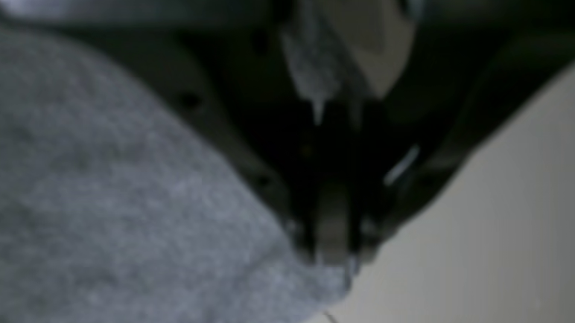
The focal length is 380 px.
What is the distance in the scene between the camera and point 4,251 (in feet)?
0.755

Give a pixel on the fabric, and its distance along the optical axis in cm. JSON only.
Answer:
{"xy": [54, 233], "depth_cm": 22.8}

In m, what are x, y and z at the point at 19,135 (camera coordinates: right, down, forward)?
(-0.131, -0.011, 0.224)

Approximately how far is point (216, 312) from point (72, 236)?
0.085 m

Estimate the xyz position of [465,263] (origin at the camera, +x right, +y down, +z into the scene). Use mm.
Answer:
(105, 61, 212)

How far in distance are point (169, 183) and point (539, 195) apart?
21.0 cm

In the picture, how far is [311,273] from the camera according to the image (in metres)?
0.217

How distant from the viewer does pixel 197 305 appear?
0.738 feet

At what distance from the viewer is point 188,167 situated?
219 millimetres

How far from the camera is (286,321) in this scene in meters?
0.222

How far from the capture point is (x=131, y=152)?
0.725 feet

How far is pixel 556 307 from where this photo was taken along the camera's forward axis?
0.209m

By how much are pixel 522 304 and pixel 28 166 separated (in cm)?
28.1

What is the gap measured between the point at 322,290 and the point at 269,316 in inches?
1.36

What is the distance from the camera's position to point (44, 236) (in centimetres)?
22.8
